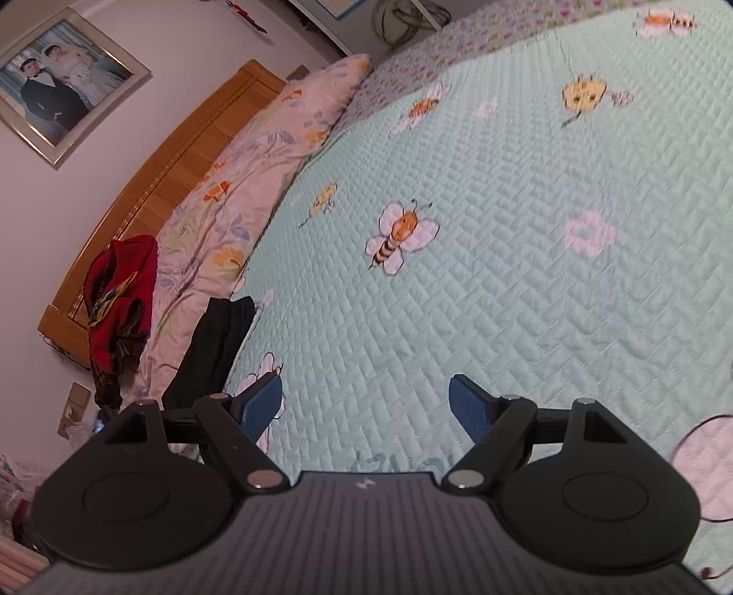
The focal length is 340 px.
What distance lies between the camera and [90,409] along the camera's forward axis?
107.0 centimetres

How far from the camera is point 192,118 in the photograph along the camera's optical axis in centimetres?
139.6

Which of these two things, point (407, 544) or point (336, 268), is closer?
point (407, 544)

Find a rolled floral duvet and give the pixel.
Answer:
(238,192)

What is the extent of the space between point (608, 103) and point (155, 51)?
2247 millimetres

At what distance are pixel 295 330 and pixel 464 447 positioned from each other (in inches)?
13.52

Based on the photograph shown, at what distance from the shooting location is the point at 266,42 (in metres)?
1.881

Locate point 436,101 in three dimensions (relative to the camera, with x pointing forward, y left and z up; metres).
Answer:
(0.656, -0.151, 0.438)

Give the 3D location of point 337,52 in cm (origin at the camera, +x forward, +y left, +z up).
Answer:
(226.8, 25.5, 203.3)

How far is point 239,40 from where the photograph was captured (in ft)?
5.670

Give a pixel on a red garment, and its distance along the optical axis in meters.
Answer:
[119, 298], 0.894 meters

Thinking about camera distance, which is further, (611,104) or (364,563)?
(611,104)

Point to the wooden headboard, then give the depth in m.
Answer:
(151, 183), 1.257 m

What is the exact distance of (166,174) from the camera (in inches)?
51.03

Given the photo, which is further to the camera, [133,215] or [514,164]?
[133,215]

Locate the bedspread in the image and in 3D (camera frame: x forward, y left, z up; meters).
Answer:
(504, 275), at (0.303, -0.128, 0.023)

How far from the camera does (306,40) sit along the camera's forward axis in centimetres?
213.1

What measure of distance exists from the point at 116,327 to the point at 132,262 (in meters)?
0.264

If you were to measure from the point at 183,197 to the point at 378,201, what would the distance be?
1178mm

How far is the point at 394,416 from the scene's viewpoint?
303 mm

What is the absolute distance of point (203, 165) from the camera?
1405mm
